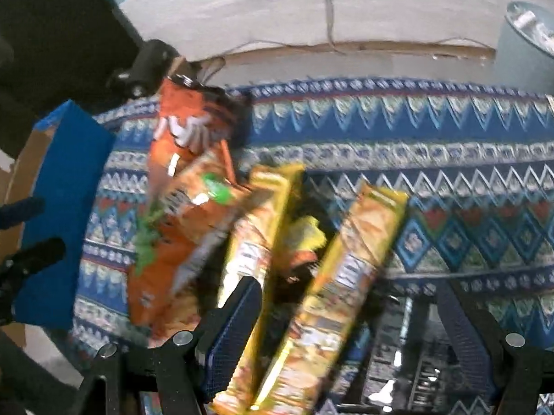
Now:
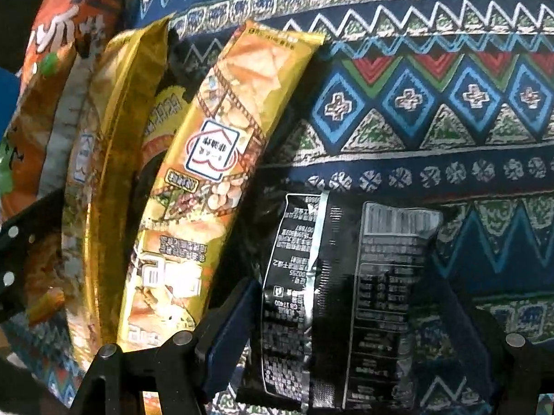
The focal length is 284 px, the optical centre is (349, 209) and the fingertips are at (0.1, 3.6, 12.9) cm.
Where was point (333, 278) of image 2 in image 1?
[411, 341]
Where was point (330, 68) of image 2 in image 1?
[409, 216]
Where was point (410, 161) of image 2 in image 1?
[452, 279]
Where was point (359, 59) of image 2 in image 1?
[426, 212]
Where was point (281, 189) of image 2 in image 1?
[381, 291]
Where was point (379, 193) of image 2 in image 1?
[434, 297]
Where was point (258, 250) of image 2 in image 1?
[369, 324]
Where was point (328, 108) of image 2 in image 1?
[407, 244]
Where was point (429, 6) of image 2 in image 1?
[471, 172]
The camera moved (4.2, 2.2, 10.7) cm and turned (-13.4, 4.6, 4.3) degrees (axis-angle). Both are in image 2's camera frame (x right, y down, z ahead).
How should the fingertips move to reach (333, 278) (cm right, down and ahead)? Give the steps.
Match in image 1: (411, 341)
Lens distortion: too large to triangulate
Depth ≈ 9.9 cm
Right of the camera = (x - centre x) * depth / focal length = (333 - 349) * 9.9 / 284 = -0.6 cm
Down from the camera = (y - centre y) * depth / focal length = (278 - 209) * 9.9 / 284 = 2.4 cm
Offset = (right, down, depth) - fingertips = (-0.6, 2.4, 9.9) - (0.1, 3.6, 12.9) = (-0.7, -1.2, -3.0) cm
Between the fingers? no
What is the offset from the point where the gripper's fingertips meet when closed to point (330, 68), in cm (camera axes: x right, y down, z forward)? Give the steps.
Match in image 1: (409, 216)
Lens distortion: too large to triangulate
Depth ≈ 14.2 cm
Right of the camera ≈ -1.0 cm
Down from the camera ≈ -7.8 cm
Offset = (right, down, depth) - fingertips = (-1.0, -7.8, 14.2) - (0.1, 3.6, 12.9) = (-1.1, -11.4, 1.3) cm
Between the fingers? no
